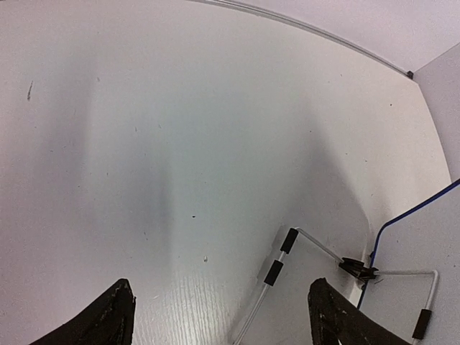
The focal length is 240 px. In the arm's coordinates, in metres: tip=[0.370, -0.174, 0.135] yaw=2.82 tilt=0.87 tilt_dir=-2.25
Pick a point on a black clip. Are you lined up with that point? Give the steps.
Black clip: pixel (355, 267)
Going straight down, the gripper lands at: (169, 270)
Gap right in the image ≈ 0.220 m
Gap up in the image ≈ -0.010 m
Image right, in the arm's axes = (cos(yaw), sin(yaw)) = (cos(2.82), sin(2.82)) = (-0.949, 0.316)
Image up, in the arm's axes = (-sin(yaw), cos(yaw)) = (-0.316, -0.949)
Move = gap right × image right + gap up × image up = 0.220 × (-0.949, 0.316) + (-0.010) × (-0.316, -0.949) = (-0.206, 0.079) m
Goal = tip + move = (0.370, -0.174) + (-0.206, 0.079) = (0.164, -0.095) m
Distance to move = √((-0.206)² + 0.079²) = 0.221 m
Lined up (within 0.02 m)? 0.221 ≥ 0.02, so no
